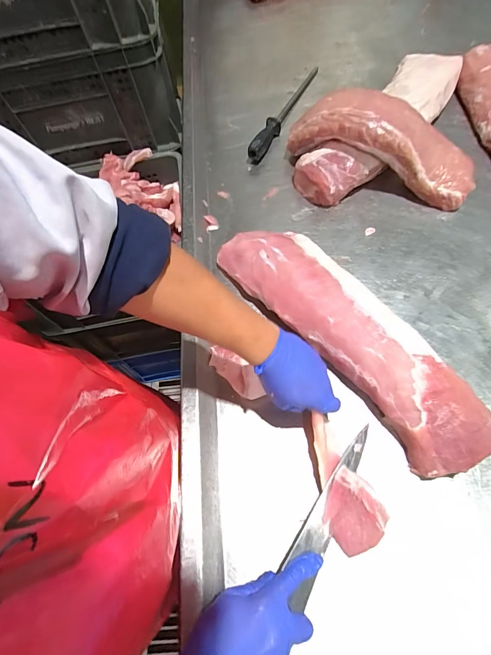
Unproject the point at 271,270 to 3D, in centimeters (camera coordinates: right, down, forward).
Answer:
(4.2, -9.1, 55.7)

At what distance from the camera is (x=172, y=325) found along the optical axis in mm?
385

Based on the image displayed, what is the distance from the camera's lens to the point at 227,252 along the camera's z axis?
62.4 centimetres

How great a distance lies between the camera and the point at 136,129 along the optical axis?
2.913 ft

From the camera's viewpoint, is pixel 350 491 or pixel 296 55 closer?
pixel 350 491

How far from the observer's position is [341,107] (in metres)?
0.66

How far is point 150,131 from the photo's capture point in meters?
0.92

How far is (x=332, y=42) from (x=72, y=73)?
752mm

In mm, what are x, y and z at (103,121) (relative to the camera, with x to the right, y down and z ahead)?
(-358, -520, 871)

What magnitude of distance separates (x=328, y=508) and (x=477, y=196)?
2.105 feet

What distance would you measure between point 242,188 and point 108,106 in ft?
1.35

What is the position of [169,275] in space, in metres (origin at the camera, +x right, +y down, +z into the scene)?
(-0.077, -0.053, 0.350)

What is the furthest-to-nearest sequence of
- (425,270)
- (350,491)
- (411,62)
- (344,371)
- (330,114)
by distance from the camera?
(411,62), (330,114), (425,270), (344,371), (350,491)

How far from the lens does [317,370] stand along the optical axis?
1.453ft

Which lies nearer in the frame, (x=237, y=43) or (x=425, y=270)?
(x=425, y=270)

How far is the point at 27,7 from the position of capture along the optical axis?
65.8 centimetres

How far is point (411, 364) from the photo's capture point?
47.0 centimetres

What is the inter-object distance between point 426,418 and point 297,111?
784mm

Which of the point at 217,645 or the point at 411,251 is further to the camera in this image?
the point at 411,251

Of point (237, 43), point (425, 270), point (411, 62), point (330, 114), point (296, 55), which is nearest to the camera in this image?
point (425, 270)

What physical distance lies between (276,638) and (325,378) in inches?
10.63

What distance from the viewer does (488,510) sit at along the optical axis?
0.44 meters

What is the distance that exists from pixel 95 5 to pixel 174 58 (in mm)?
640
